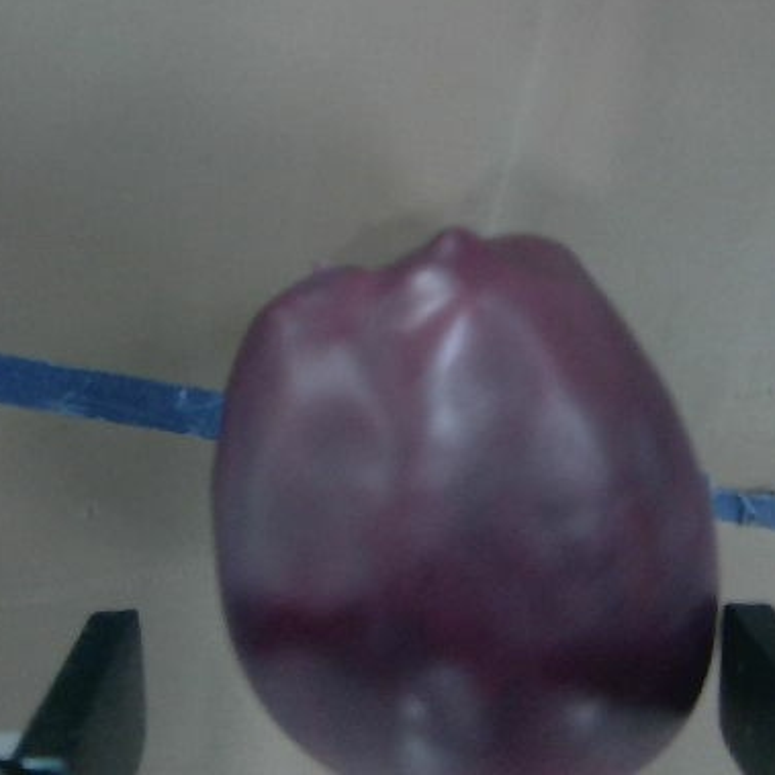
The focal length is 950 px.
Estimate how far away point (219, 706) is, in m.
0.203
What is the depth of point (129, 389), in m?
0.183
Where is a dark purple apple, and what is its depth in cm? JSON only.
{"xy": [465, 520], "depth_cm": 14.4}
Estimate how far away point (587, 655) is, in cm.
14.3
